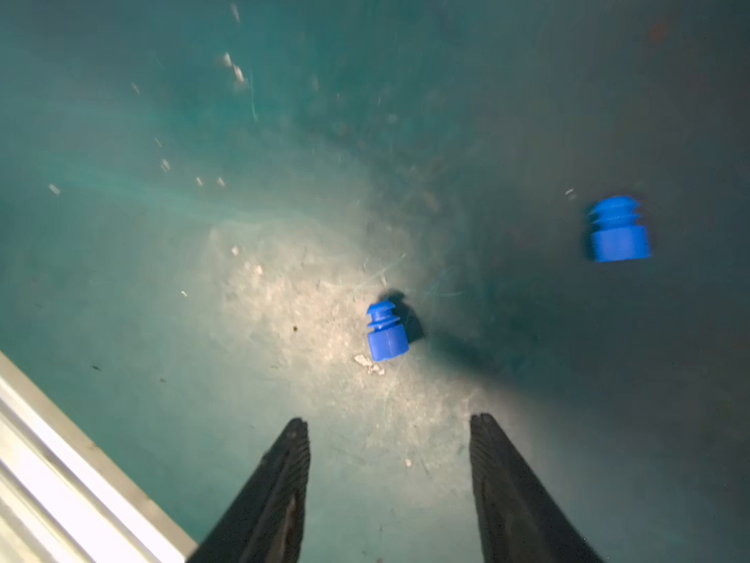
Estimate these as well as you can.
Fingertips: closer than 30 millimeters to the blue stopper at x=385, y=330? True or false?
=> false
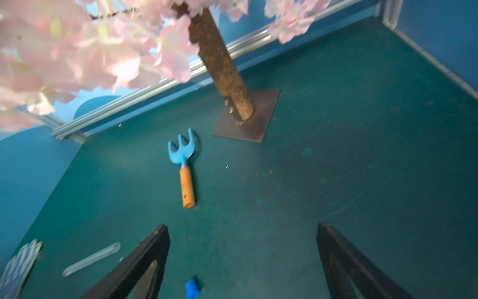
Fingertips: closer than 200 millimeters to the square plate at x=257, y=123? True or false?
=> false
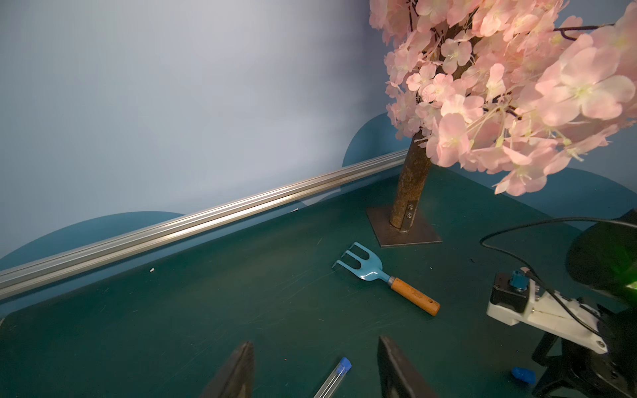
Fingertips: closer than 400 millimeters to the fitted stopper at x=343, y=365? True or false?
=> true
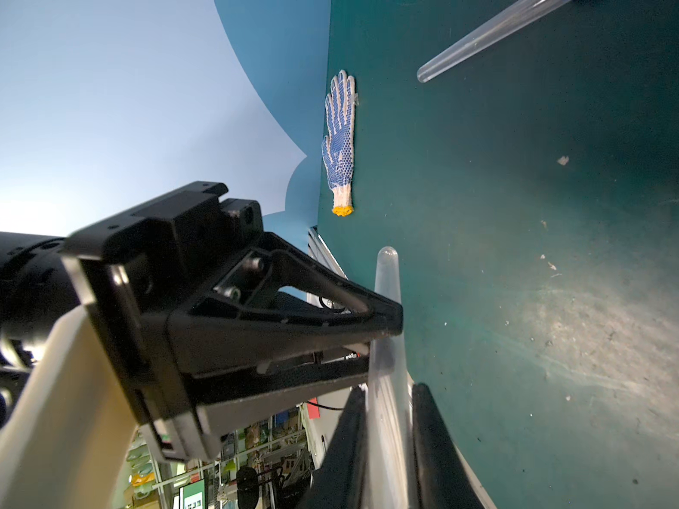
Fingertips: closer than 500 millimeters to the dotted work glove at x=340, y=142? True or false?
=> true
